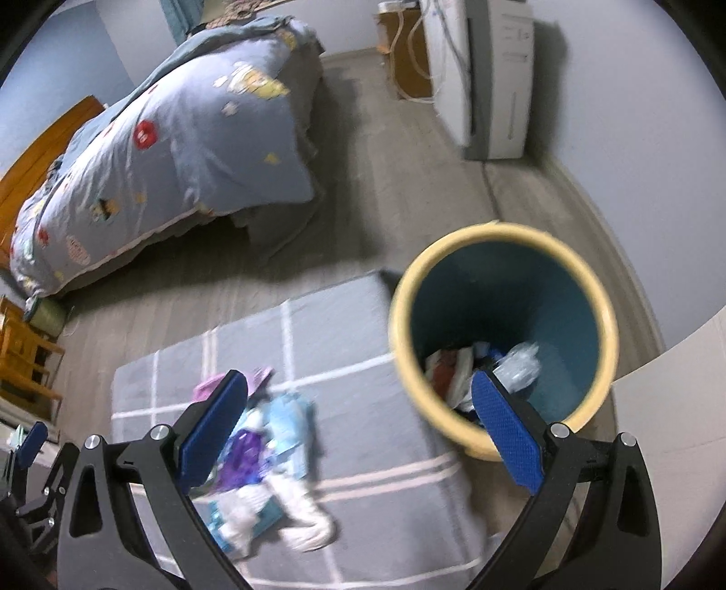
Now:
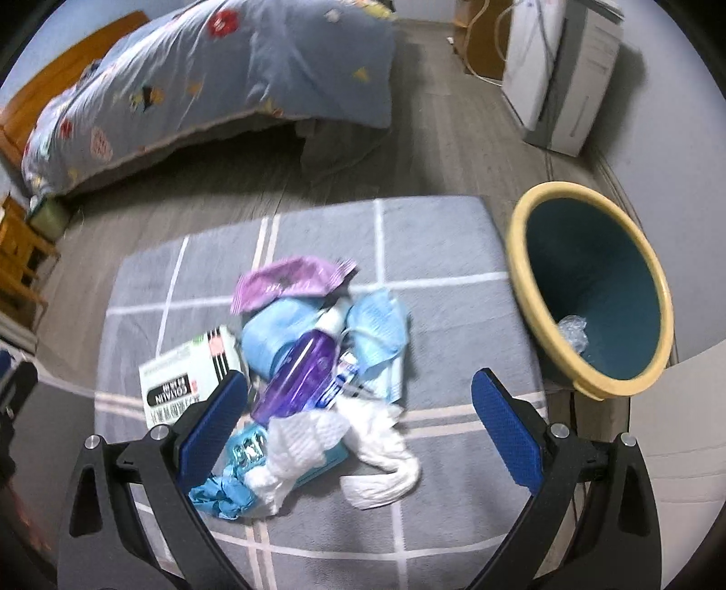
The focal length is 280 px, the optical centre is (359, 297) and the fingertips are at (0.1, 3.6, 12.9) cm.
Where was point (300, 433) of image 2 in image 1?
[236, 502]
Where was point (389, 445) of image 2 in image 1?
[305, 507]
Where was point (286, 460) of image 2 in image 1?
[235, 519]
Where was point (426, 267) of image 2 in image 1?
[327, 360]
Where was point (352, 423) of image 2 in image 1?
[276, 493]
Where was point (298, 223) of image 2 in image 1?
[230, 334]
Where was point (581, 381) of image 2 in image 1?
[472, 449]
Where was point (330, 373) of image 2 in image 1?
[260, 457]
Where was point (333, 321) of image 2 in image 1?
[256, 419]
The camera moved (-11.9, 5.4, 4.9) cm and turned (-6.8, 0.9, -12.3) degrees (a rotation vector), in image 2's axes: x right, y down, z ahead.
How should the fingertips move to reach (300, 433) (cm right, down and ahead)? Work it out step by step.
Same point in image 1: (236, 502)
Lens distortion: too large to triangulate
Depth by eye ≈ 16.7 cm
Right of the camera ≈ -3.9 cm
Down from the camera ≈ 9.0 cm
From the fingertips = (right, down, depth) − fingertips = (-3.9, 9.0, 16.7) − (0.1, 3.6, 12.9) = (-4.0, 5.4, 3.8) cm
Between the fingers? no
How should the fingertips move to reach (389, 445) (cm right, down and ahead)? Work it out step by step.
Same point in image 1: (305, 507)
Lens distortion: too large to triangulate
Depth by eye ≈ 18.6 cm
Right of the camera ≈ 2.2 cm
Down from the camera ≈ 11.0 cm
From the fingertips = (right, down, depth) − fingertips = (2.2, 11.0, 18.6) − (0.1, 3.6, 12.9) = (2.1, 7.4, 5.7) cm
Between the fingers? no
